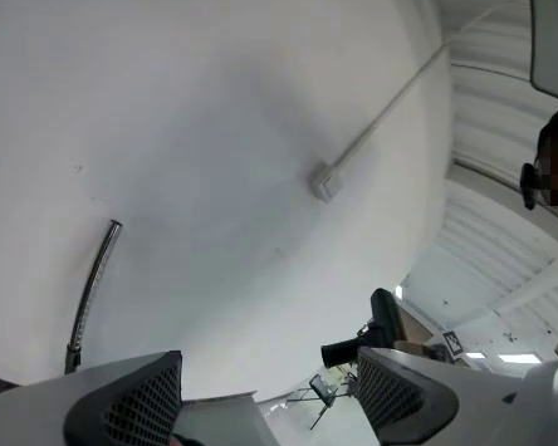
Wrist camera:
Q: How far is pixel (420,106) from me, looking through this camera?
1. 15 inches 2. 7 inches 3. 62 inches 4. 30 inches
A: 4
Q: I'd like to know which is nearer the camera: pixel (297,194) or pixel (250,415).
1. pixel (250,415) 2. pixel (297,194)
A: 2
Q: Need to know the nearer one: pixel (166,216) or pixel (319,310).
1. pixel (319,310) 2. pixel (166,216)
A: 2
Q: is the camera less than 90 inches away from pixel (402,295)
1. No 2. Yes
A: 1
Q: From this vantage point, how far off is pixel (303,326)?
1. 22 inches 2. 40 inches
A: 2
